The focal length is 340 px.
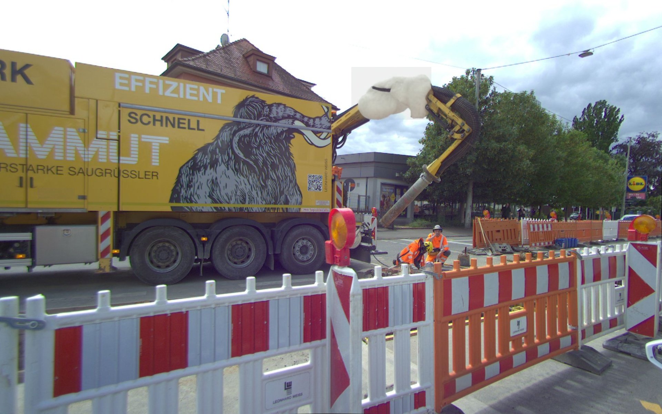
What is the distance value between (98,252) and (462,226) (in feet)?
66.8

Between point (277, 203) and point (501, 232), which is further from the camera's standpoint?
point (501, 232)

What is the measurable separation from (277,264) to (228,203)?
232 cm

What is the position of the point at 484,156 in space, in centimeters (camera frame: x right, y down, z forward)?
(964, -325, 2166)

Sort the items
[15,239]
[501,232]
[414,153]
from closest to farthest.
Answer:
[15,239], [501,232], [414,153]

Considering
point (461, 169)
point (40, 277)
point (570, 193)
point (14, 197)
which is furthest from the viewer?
point (570, 193)

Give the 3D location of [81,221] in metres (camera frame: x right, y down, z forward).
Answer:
(-4.51, 0.21, 6.07)

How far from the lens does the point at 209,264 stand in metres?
8.01

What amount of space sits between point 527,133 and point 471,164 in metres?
9.72

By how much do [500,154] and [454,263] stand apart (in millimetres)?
15252

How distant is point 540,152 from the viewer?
1001 inches

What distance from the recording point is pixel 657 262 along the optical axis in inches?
184

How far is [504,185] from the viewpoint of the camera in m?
21.9

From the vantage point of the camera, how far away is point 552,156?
26.8 m

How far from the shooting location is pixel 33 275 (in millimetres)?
6415

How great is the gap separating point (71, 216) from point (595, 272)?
314 inches

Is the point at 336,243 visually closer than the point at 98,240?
No

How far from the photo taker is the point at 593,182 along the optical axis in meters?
33.8

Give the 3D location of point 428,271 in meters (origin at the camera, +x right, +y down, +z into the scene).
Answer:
(2.01, 1.27, 7.23)

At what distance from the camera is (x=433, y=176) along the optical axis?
7.68 metres

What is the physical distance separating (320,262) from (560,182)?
2894 cm

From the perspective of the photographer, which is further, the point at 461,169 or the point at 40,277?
the point at 461,169

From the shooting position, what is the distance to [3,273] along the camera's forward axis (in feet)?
21.6
